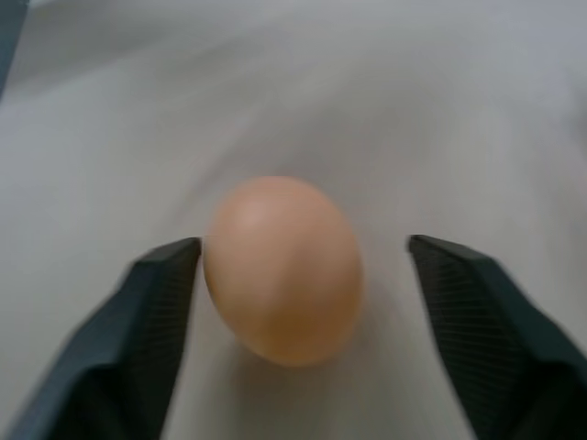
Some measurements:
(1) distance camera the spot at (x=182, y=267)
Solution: 0.083 meters.
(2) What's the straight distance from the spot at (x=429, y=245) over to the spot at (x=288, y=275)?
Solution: 0.036 meters.
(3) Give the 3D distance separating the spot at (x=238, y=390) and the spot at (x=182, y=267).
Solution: 0.035 meters.
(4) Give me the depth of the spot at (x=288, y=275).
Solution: 0.080 meters.
